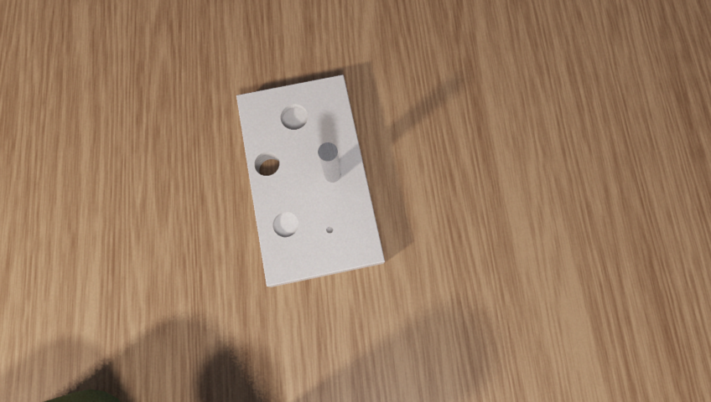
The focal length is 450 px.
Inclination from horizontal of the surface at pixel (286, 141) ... 0 deg
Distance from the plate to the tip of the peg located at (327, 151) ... 50 mm
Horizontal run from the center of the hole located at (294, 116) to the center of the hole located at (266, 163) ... 42 mm
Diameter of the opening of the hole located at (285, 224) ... 19 mm
